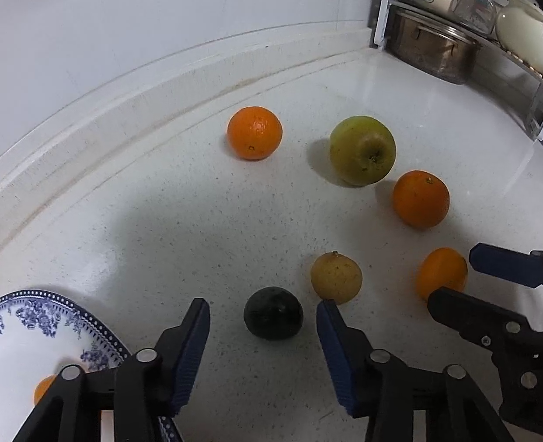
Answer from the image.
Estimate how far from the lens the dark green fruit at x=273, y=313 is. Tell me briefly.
Estimated at 11.2 centimetres.

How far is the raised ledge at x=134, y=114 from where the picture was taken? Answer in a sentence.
The depth is 20.7 centimetres.

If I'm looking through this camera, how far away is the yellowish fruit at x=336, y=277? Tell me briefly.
12.3 centimetres, roughly.

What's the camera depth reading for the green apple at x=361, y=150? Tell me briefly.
Looks like 16.3 centimetres.

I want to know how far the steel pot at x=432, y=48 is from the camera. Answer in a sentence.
The depth is 35.8 centimetres.

